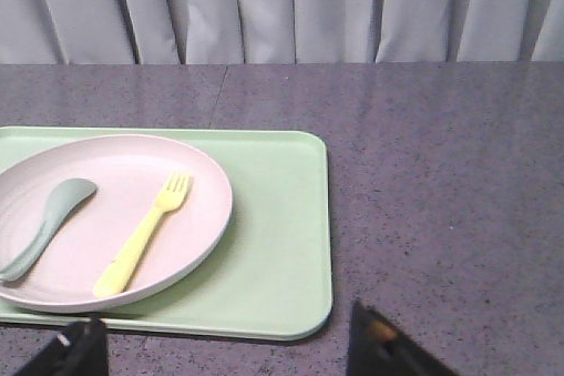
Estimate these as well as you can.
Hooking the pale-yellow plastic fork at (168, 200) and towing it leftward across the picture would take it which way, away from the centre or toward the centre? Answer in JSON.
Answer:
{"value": "away from the centre"}
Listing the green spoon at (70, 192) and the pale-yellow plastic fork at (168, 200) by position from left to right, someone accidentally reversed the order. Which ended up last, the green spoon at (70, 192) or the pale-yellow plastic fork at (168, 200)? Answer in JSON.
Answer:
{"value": "the green spoon"}
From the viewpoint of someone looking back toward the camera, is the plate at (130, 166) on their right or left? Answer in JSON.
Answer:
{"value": "right"}
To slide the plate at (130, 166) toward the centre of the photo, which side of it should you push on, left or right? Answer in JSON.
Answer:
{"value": "left"}
